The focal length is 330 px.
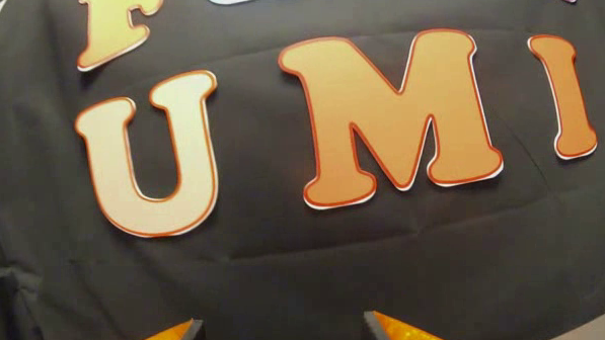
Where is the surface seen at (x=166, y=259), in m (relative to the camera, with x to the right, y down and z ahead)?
(-0.248, 0.188, 0.542)

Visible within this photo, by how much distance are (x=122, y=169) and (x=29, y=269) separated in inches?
14.65

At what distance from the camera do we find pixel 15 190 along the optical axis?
0.524 meters

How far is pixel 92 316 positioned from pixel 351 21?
2.938ft

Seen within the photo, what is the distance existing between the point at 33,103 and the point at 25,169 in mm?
185

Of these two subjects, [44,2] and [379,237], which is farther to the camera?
[44,2]

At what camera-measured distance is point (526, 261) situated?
1.691 feet

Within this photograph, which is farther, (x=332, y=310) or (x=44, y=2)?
(x=44, y=2)

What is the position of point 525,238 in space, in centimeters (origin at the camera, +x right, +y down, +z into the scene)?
(44.5, 14.8, 51.9)

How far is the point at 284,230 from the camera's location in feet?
1.751

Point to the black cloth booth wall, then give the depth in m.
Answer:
[272,258], 0.531 m

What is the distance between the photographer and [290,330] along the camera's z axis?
52.2 centimetres

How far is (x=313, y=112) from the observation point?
0.542 metres

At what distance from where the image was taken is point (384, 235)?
1.728ft

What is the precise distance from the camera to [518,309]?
50.7 cm

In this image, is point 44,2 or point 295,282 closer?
point 295,282

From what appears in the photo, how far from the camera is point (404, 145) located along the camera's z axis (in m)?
0.531

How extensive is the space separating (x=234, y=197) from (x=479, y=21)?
665 mm
